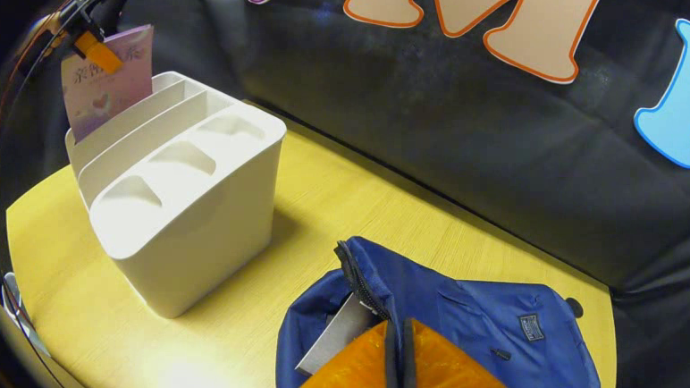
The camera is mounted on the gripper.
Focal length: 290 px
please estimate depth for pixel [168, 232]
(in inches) ~8.3 inches.
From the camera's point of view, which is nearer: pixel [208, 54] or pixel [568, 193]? Pixel [568, 193].
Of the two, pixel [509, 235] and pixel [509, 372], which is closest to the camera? Pixel [509, 372].
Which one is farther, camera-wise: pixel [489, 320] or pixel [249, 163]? Pixel [489, 320].
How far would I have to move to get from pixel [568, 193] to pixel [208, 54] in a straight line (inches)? ~33.3 inches.
